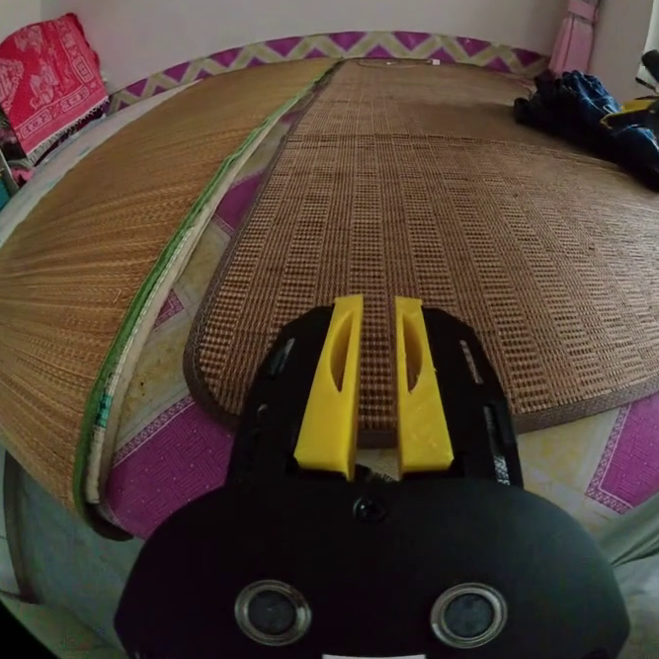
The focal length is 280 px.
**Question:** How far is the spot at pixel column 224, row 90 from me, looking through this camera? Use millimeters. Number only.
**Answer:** 1185

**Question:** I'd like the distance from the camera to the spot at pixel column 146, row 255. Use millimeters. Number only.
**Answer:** 402

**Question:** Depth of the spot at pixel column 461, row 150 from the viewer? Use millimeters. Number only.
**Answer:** 503

